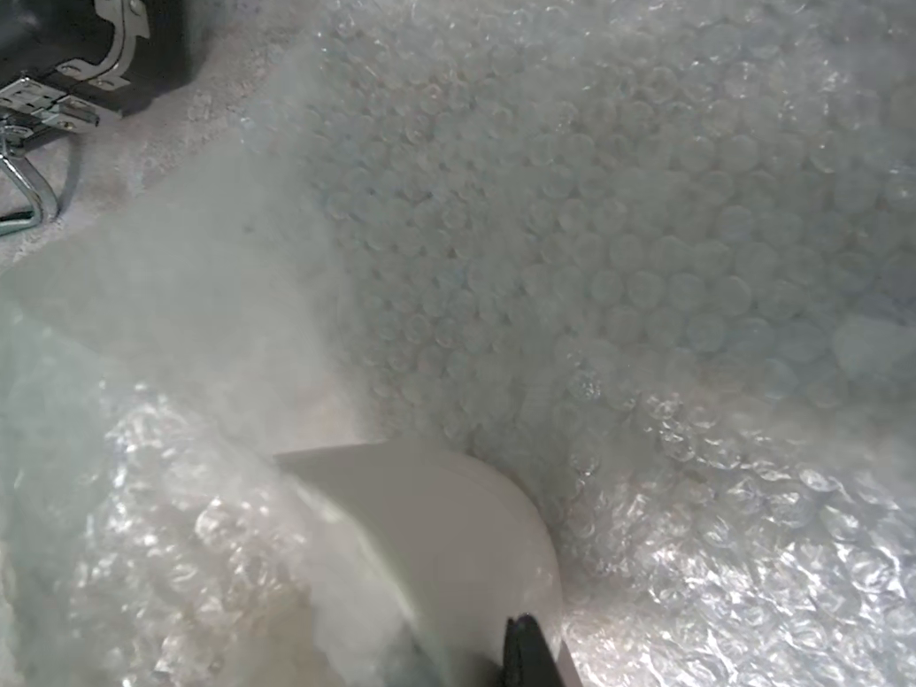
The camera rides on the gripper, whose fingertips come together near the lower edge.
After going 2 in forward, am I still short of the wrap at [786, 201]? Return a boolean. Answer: true
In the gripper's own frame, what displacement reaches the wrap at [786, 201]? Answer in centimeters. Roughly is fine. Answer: The fingertips will meet the wrap at [786, 201] after a gripper-frame move of 9 cm right, 4 cm up and 9 cm forward.
